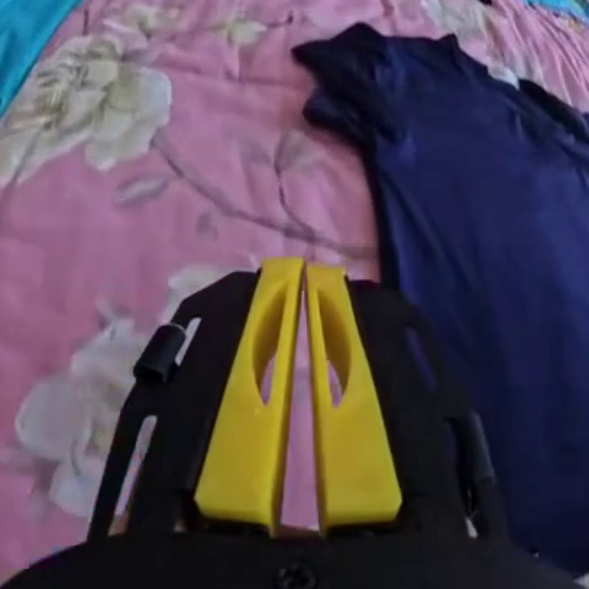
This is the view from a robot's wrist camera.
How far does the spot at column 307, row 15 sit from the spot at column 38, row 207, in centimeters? roughly 38 cm
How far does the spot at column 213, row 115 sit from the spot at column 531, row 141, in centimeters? roughly 39 cm
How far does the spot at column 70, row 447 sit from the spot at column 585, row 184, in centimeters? roughly 60 cm
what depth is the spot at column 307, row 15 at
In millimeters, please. The spot at column 307, row 15 sits about 426 mm away.
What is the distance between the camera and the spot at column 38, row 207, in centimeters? Roughly 27 cm from the viewpoint.
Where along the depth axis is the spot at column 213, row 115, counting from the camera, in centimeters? Close to 34 cm.
